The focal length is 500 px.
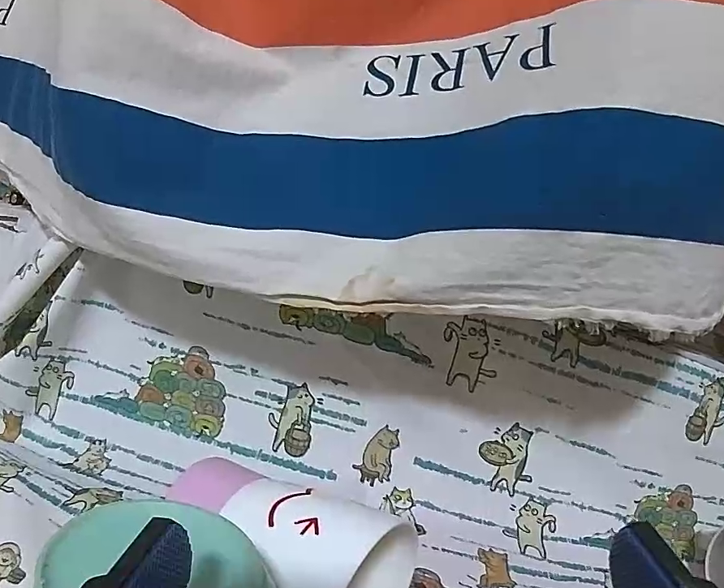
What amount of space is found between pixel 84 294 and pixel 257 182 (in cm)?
17.7

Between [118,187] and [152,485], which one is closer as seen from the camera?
[118,187]

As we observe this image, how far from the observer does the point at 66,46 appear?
10.13 inches

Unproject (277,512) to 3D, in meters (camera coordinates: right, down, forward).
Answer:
(-0.035, 0.087, 0.187)

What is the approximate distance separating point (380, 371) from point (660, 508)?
25.1 centimetres

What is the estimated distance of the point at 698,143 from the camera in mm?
202

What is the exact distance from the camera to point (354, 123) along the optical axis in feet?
0.965

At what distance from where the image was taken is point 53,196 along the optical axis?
320 millimetres

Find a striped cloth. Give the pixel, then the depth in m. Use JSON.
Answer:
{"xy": [400, 178], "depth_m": 0.275}

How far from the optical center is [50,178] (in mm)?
322

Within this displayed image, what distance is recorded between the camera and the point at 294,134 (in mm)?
296

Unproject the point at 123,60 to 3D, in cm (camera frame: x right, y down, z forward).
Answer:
(-15.2, -15.5, 26.9)

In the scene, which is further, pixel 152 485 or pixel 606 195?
pixel 152 485

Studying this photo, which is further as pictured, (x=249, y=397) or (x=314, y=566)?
(x=249, y=397)

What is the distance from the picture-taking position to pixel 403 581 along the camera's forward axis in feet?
0.702

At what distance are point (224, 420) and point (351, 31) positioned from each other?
290mm

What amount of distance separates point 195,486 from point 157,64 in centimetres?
25.3

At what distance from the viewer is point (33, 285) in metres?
0.323
